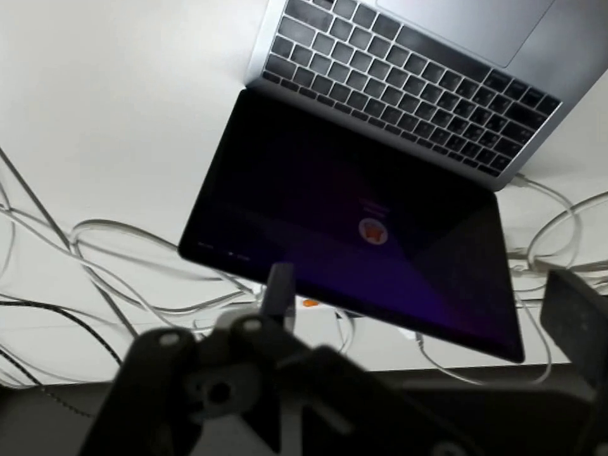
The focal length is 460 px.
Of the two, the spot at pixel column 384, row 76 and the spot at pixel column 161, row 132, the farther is the spot at pixel column 161, row 132.
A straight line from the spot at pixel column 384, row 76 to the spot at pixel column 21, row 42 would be 34.6 centimetres long.
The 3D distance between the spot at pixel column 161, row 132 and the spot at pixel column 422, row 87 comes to 27.8 centimetres.
